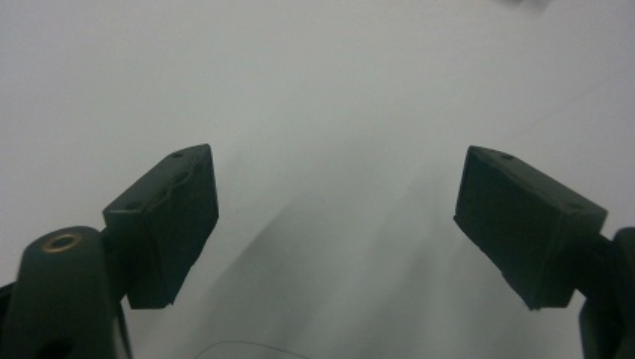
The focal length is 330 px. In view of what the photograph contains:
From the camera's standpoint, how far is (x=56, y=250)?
61 millimetres

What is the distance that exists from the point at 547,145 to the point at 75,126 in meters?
0.201

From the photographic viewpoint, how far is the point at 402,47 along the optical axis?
0.165 meters

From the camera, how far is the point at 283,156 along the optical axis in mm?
132

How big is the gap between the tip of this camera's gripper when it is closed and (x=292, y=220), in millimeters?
26

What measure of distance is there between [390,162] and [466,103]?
1.92 inches

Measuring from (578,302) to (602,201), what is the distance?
1.74 inches

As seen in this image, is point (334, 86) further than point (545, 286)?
Yes

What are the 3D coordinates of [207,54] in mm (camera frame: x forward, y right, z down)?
(164, -56, -63)

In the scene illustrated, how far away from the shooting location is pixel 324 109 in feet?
0.474

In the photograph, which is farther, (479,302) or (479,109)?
(479,109)

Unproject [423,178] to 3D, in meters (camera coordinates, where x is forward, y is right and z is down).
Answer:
(0.126, 0.041, 0.000)

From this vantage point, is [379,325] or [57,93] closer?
[379,325]

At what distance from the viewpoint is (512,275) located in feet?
0.260

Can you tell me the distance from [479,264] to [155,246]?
10.0 centimetres

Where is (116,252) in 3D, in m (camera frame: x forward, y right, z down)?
(0.066, -0.041, 0.015)

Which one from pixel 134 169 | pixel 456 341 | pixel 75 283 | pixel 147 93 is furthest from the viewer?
pixel 147 93

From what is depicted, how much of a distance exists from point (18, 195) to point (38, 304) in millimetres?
102

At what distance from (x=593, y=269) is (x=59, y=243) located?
10.6 centimetres

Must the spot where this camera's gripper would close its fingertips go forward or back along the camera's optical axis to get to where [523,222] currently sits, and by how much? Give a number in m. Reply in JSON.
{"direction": "back", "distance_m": 0.032}

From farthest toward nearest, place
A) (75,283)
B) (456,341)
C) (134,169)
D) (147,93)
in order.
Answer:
(147,93)
(134,169)
(456,341)
(75,283)

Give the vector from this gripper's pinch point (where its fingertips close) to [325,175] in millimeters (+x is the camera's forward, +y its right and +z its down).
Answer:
(20, -2, 3)

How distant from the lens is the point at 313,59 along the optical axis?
0.161 meters

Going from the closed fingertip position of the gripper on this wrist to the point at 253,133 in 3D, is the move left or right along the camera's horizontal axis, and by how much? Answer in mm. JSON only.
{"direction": "left", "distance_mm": 32}

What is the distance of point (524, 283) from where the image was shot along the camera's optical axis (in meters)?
0.075

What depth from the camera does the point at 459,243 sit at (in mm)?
114

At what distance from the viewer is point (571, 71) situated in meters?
0.155
